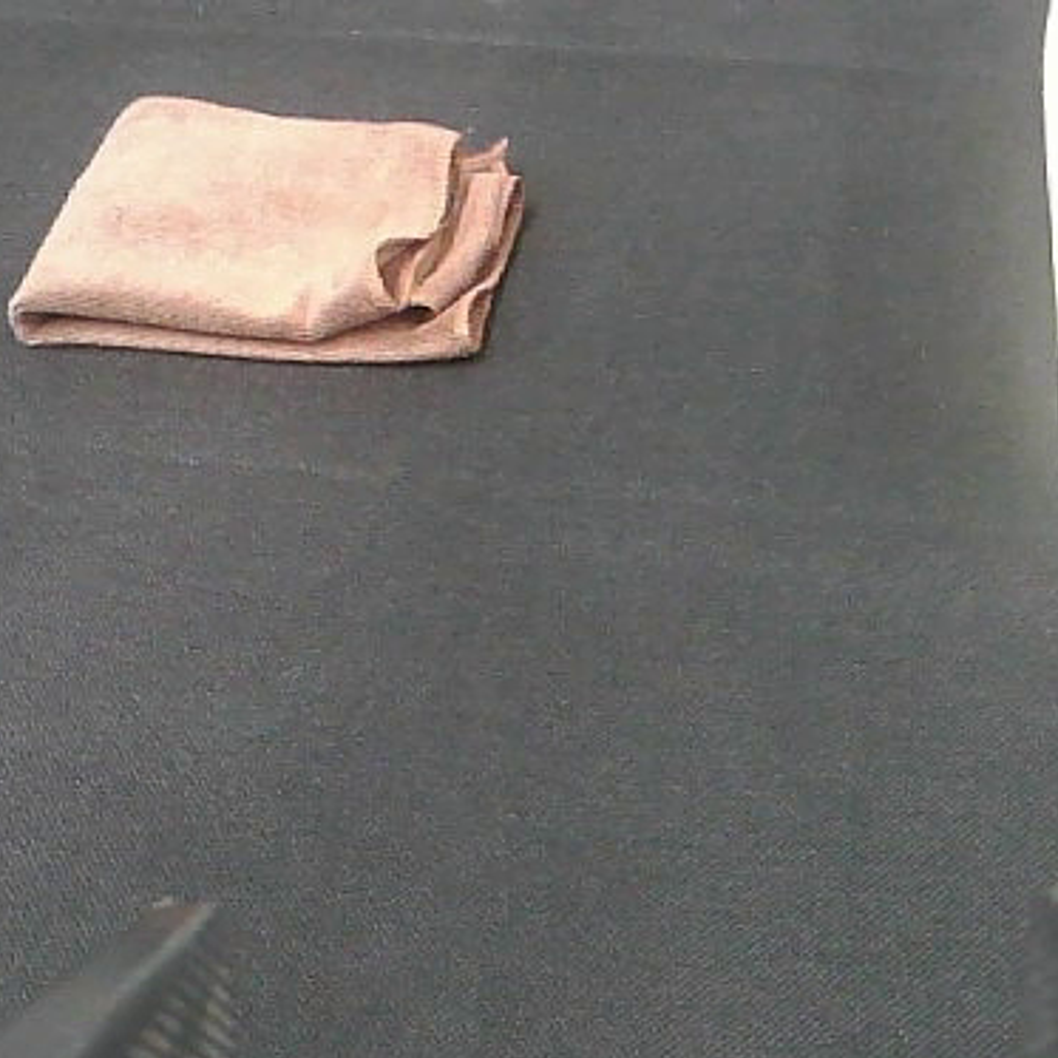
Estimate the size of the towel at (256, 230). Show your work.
Real size ≈ 17.6 cm
Edge pixels: (57, 218), (510, 246)
Size in the image = √((510 - 57)² + (246 - 218)²) = 454 px
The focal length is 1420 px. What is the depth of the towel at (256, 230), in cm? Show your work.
Distance from the camera = focal length × real size / size in the image = 1420 × 17.6 / 454 = 55.0 cm
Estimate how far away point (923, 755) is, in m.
0.421
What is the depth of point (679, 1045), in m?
0.366
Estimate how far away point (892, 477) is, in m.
0.494
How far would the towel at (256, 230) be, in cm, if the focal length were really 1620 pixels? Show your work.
Distance from the camera = focal length × real size / size in the image = 1620 × 17.6 / 454 = 62.8 cm
